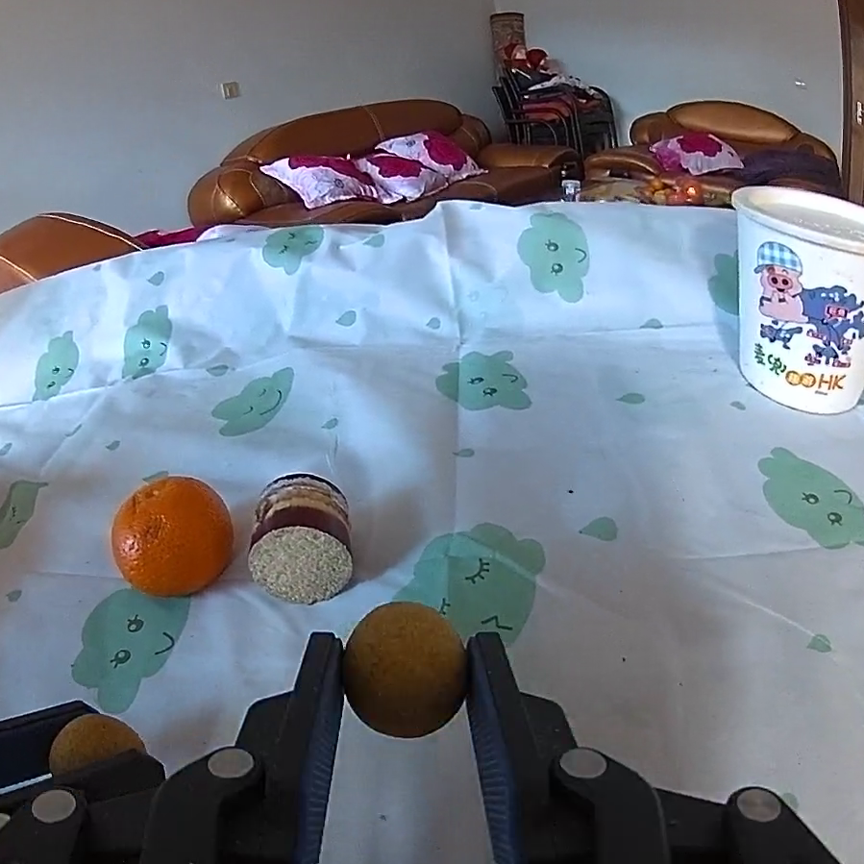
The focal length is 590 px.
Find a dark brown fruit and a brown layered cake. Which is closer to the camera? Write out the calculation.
Dark brown fruit: pixel (405, 658), depth ≈ 10.9 cm
Brown layered cake: pixel (298, 550), depth ≈ 18.4 cm
Compare the depths: 10.9 < 18.4
Closer to the camera: dark brown fruit
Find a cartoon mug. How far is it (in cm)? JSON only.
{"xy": [826, 268], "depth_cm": 19.1}
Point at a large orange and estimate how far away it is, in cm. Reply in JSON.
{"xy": [170, 532], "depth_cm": 19.0}
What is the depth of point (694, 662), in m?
0.152
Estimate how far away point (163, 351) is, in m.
0.378
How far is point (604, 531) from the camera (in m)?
0.199
